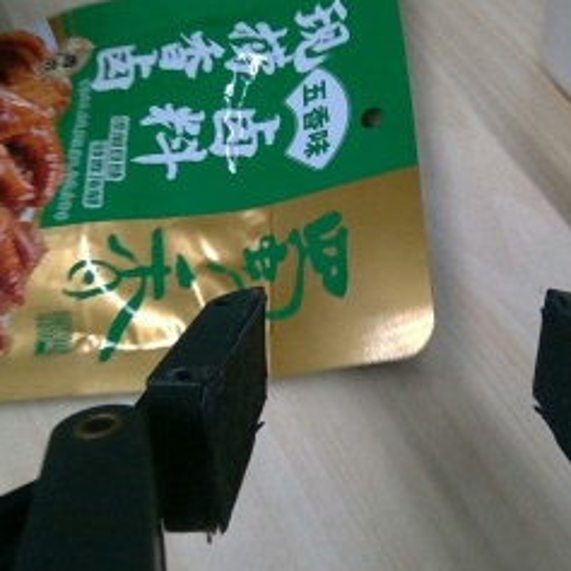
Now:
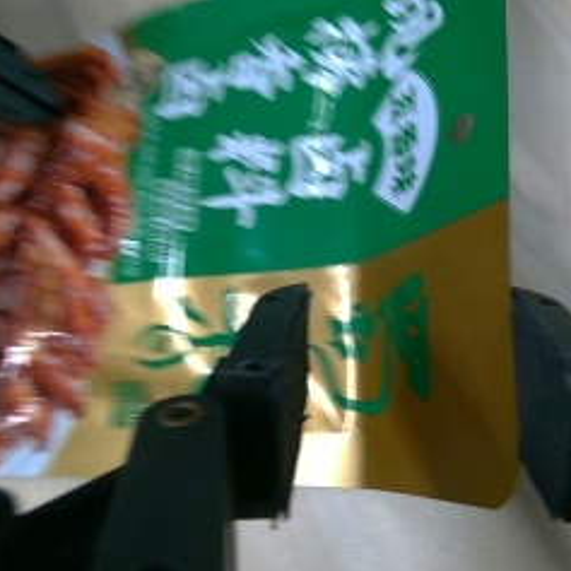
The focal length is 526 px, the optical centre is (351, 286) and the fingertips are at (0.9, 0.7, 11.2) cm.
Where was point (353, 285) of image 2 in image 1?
[266, 222]
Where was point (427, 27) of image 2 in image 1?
[334, 40]
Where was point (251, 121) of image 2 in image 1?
[177, 95]
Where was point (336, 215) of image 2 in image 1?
[249, 169]
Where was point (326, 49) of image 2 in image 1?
[246, 45]
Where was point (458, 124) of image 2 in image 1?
[368, 111]
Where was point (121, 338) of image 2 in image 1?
[49, 274]
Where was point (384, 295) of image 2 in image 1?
[297, 227]
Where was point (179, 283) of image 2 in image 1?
[108, 224]
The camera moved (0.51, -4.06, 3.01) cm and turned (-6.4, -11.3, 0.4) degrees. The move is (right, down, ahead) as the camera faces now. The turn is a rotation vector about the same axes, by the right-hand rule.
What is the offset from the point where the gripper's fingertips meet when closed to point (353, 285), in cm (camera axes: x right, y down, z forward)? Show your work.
Match in image 1: (266, 222)
Lens distortion: small
Corrected for the turn = (266, 222) rotated by (6.4, 11.3, -0.4) degrees = (369, 163)
Disparity in y = 163 - 285 = -122 px
Pixels from centre = 163 - 286 = -123 px
Depth = (focal length × move down - pixels from centre × move ahead) / disparity = (526 × (-4.06) - (-123) × 3.01) / (-122) = (-2135.56 - (-370.23)) / (-122) = -1765.33 / (-122) = 14.5 cm
Right of the camera = (x - centre x) × depth / focal length = (353 - 351) × 14.5 / 526 = 0.1 cm
Down from the camera = (y - centre y) × depth / focal length = (285 - 286) × 14.5 / 526 = 0.0 cm
From the fingertips = (right, down, depth) - fingertips = (0.1, 0.0, 14.5) - (0.9, 0.7, 11.2) = (-0.8, -0.7, 3.3) cm
Would closing now pinch that exact spot? no
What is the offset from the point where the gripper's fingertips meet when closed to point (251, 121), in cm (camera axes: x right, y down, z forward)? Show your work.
Match in image 1: (177, 95)
Lens distortion: small
Corrected for the turn = (177, 95) rotated by (6.4, 11.3, -0.4) degrees = (280, 37)
Disparity in y = 37 - 121 = -84 px
Pixels from centre = 37 - 286 = -249 px
Depth = (focal length × move down - pixels from centre × move ahead) / disparity = (526 × (-4.06) - (-249) × 3.01) / (-84) = (-2135.56 - (-749.49)) / (-84) = -1386.07 / (-84) = 16.5 cm
Right of the camera = (x - centre x) × depth / focal length = (251 - 351) × 16.5 / 526 = -3.1 cm
Down from the camera = (y - centre y) × depth / focal length = (121 - 286) × 16.5 / 526 = -5.2 cm
From the fingertips = (right, down, depth) - fingertips = (-3.1, -5.2, 16.5) - (0.9, 0.7, 11.2) = (-4.0, -5.9, 5.3) cm
Would closing now pinch that exact spot? no
